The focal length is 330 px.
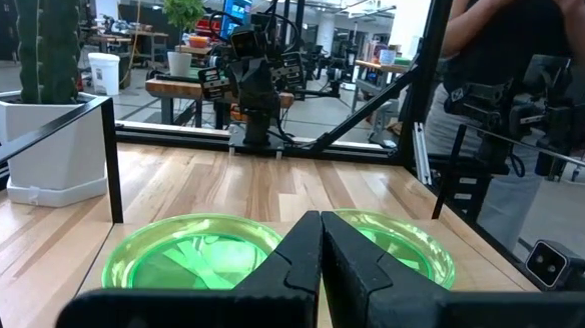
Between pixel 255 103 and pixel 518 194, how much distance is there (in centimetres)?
70.4

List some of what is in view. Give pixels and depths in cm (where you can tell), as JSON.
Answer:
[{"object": "person", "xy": [512, 47]}, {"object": "plates", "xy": [186, 251], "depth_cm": 31.2}]

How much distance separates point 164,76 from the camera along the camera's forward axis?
5.932ft

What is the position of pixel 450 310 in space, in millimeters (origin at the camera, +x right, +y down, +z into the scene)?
(17, 16, 35)

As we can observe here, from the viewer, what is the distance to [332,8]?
4.480 meters

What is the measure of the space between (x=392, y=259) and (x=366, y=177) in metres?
0.652

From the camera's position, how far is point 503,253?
46.9cm

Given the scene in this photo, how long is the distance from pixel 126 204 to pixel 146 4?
5.222 meters

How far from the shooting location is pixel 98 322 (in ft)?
0.112

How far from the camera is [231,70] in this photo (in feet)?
1.840

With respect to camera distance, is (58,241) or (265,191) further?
(265,191)

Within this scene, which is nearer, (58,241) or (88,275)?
(88,275)

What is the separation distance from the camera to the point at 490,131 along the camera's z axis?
0.765 m

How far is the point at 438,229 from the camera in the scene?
0.517 m

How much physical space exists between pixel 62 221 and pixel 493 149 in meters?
0.869

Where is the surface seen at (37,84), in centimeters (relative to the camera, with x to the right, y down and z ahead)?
(-33.3, -10.4, 42.3)

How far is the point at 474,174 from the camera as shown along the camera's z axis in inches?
31.18

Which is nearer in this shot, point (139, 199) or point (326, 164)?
point (139, 199)
